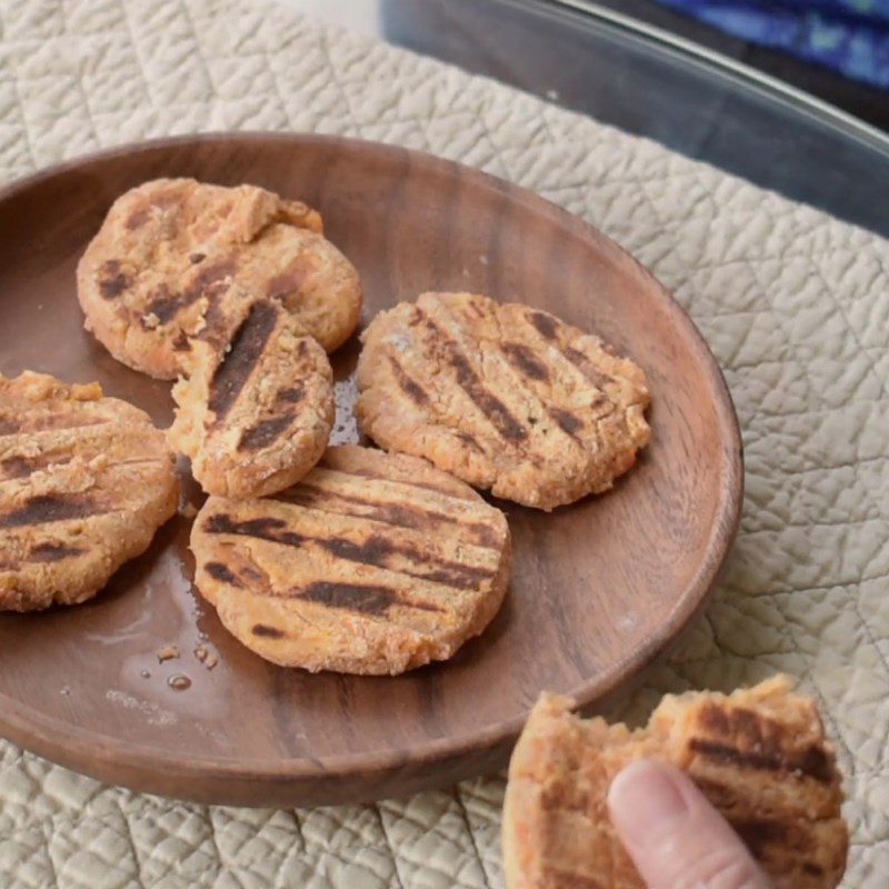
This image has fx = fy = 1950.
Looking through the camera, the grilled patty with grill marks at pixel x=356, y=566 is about 423 millimeters away.
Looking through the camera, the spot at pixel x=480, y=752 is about 395 millimeters away.
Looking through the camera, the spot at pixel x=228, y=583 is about 418 millimeters away.
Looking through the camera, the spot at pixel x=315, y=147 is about 516 millimeters away.
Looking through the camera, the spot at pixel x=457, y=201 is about 516 millimeters away.
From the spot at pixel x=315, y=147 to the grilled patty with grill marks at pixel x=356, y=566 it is 141 millimeters.
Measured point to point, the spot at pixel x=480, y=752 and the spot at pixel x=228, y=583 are 67 millimeters apart.
